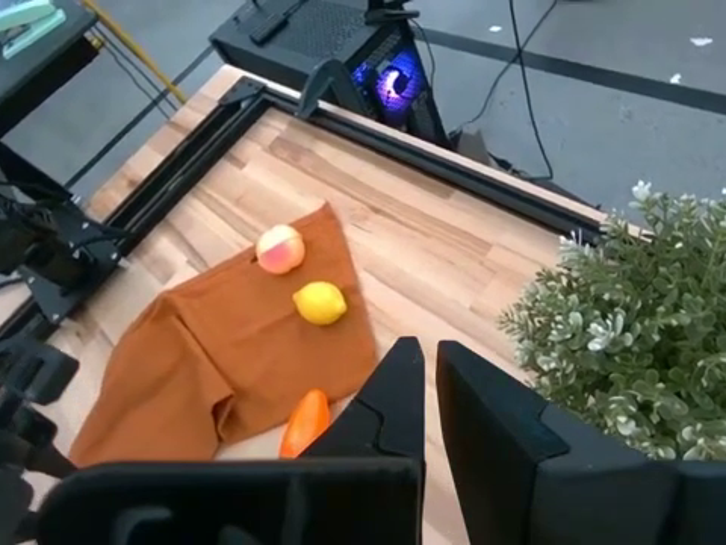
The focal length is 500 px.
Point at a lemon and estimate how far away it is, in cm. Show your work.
Pixel: (319, 300)
Opposite edges: (299, 314), (341, 293)
Size in the image = √((341 - 299)² + (314 - 293)²) = 47 px
Actual size ≈ 4.7 cm
Distance from the camera = focal length × actual size / size in the image = 500 × 4.7 / 47 = 50.0 cm
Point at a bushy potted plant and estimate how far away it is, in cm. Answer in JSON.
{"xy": [682, 332], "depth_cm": 21.0}
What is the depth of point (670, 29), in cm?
159.8
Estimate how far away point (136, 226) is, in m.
0.684
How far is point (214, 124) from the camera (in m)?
0.738
